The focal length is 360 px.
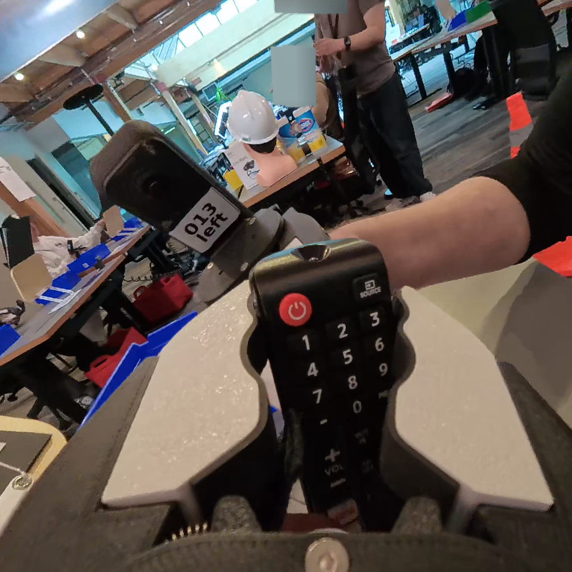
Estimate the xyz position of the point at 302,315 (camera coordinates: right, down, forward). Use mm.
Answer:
(6, 9, 109)

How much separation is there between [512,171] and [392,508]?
1.073 feet

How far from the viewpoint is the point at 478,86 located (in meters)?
4.319

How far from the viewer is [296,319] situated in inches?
4.27

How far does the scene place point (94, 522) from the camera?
59 mm

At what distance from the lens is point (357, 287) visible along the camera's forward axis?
109 millimetres

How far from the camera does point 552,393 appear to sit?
0.286 meters

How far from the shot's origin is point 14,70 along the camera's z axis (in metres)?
3.928

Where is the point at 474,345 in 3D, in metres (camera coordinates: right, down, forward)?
(0.050, 0.016, 0.088)

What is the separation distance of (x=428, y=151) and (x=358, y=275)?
4017 mm

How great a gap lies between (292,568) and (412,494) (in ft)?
0.104

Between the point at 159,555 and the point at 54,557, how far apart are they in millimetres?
17

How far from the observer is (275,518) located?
100 millimetres

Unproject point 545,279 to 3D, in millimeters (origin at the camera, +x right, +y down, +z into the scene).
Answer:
(311, -7, 394)

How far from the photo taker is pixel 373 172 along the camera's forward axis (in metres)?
2.414

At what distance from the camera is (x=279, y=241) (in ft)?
0.710
